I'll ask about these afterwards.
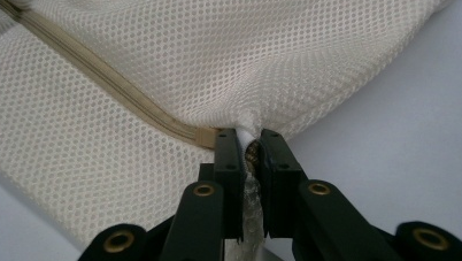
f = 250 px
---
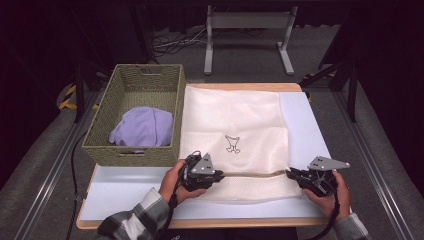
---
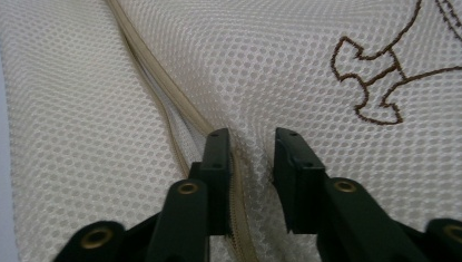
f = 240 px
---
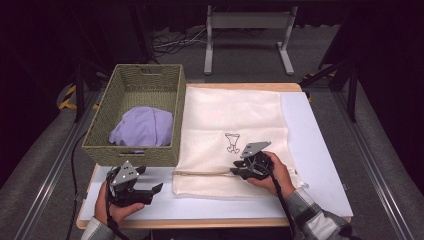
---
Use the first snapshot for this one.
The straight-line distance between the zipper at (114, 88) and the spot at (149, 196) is 3 inches.
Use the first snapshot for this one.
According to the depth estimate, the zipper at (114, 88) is 6 inches from the camera.
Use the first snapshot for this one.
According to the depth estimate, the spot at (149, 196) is 4 inches from the camera.
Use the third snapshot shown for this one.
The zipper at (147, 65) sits 6 inches from the camera.
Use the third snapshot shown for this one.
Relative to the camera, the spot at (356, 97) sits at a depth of 5 inches.
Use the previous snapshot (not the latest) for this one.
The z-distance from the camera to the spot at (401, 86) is 5 inches.
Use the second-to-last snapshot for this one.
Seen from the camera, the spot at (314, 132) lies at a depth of 5 inches.
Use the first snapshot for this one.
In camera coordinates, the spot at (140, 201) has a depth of 4 inches.
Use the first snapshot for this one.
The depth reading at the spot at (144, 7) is 6 inches.
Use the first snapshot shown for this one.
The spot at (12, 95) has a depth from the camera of 6 inches.
